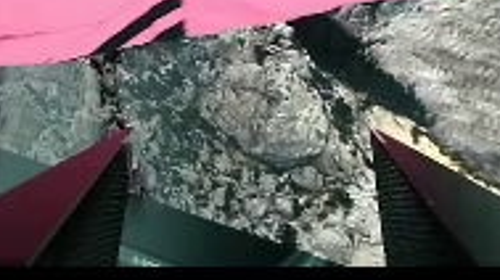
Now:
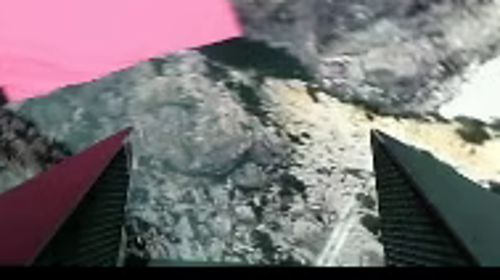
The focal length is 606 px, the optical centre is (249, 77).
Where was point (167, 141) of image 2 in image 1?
[238, 120]
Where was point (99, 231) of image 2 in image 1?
on the gripper
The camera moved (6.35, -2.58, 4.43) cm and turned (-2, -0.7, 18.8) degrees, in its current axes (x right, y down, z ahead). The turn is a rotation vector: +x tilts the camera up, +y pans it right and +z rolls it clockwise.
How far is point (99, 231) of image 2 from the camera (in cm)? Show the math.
In image 1: it moves with the camera, so can't triangulate
Depth by eye ≈ 11.9 cm
